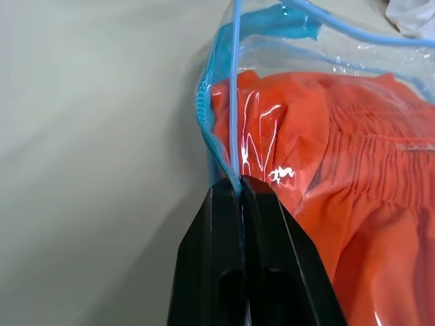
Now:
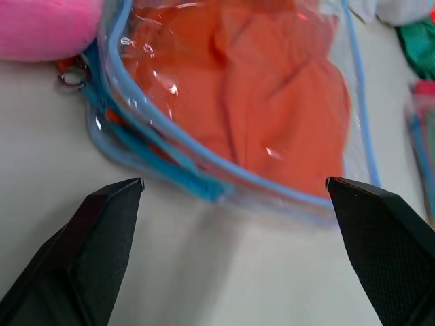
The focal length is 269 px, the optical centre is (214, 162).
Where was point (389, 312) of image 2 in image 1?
on the gripper
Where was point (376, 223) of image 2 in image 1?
on the gripper
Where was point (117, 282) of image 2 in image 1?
on the gripper
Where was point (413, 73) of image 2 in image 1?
out of view
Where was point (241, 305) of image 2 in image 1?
out of view
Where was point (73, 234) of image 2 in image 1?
on the gripper
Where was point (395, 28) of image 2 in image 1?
out of view
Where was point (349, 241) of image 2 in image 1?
on the gripper
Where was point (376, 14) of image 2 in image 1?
out of view
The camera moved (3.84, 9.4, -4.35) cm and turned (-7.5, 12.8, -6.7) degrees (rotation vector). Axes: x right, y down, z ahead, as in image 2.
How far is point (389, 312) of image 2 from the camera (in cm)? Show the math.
Match in image 1: it moves with the camera, so can't triangulate
Depth: about 6.7 cm
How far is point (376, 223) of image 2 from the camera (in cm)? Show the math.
Match in image 1: it moves with the camera, so can't triangulate
Depth: about 7.3 cm
